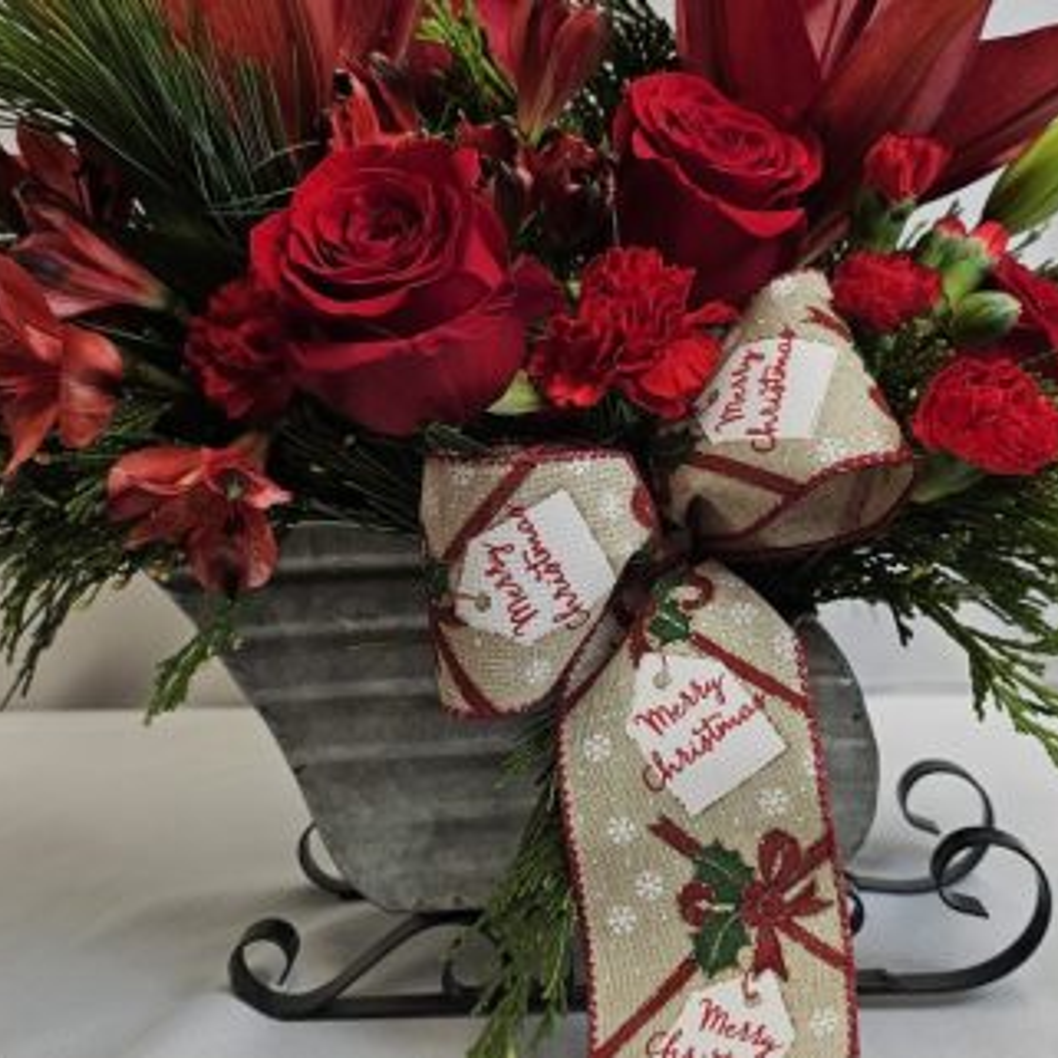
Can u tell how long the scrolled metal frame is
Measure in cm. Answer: 23.2 cm
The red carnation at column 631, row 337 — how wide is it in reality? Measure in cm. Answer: 5.0 cm
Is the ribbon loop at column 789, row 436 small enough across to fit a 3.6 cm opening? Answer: nope
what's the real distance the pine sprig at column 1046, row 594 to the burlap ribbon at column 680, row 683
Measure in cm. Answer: 9.9 cm
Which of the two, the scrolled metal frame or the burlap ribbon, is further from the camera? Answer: the scrolled metal frame
